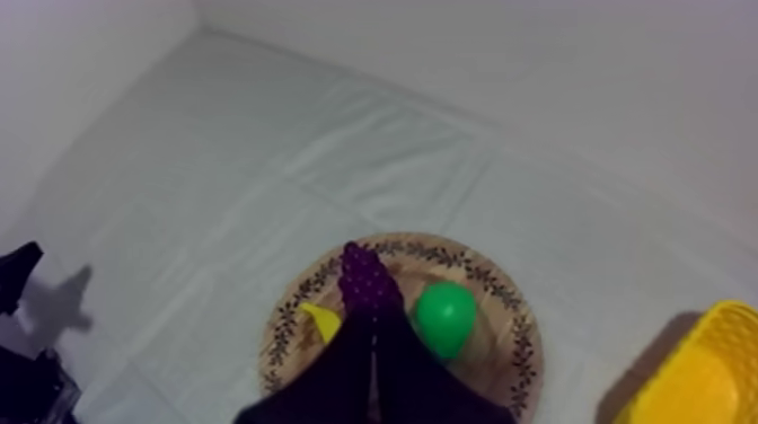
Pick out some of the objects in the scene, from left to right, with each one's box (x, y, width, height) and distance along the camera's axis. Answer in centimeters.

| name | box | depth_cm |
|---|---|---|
| round patterned plate | [258, 233, 286, 191] | 43.3 |
| yellow toy banana | [300, 302, 42, 42] | 45.3 |
| green toy fruit | [415, 281, 62, 79] | 41.1 |
| yellow plastic basket | [615, 301, 143, 123] | 39.2 |

